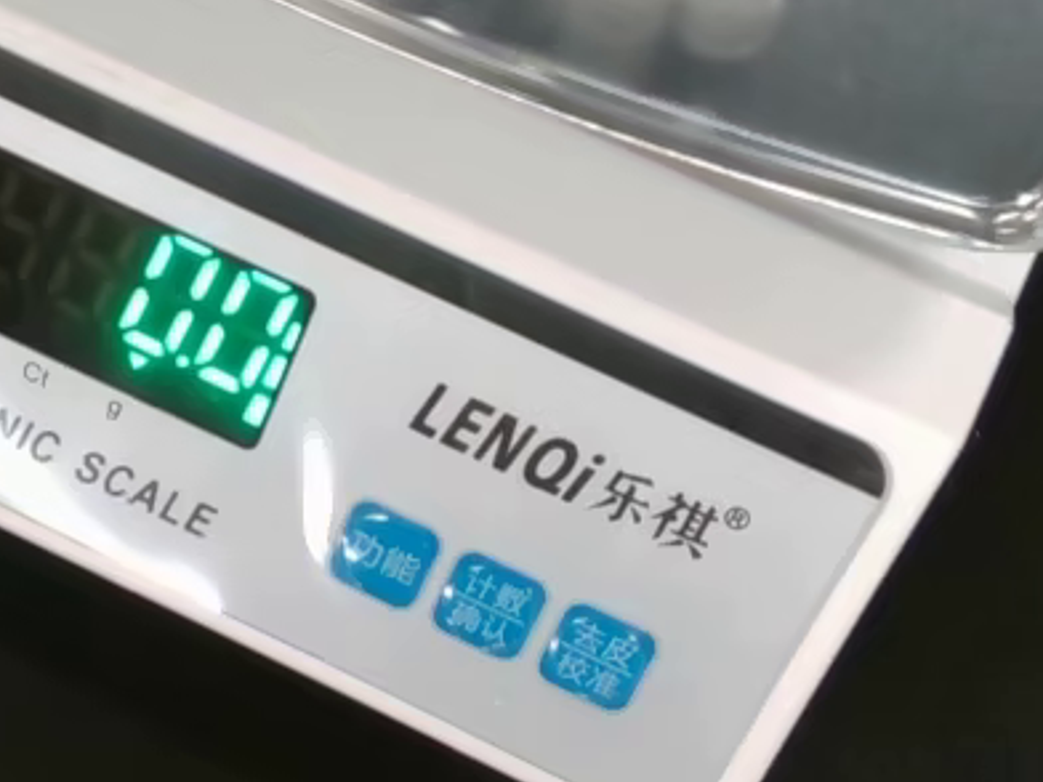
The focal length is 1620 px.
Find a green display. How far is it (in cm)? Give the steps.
Position in the image: (147, 309)
Edge pixels: (0, 334), (70, 182)
Span in pixels = sqrt((70 - 0)^2 + (334 - 182)^2) = 167 px
Actual span ≈ 2.5 cm
Depth = focal length * actual span / span in pixels = 1620 * 2.5 / 167 = 24.3 cm
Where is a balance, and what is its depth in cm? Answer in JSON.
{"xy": [437, 198], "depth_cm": 21.3}
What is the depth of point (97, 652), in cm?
25.8
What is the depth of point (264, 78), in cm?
21.4
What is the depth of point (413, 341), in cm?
21.8
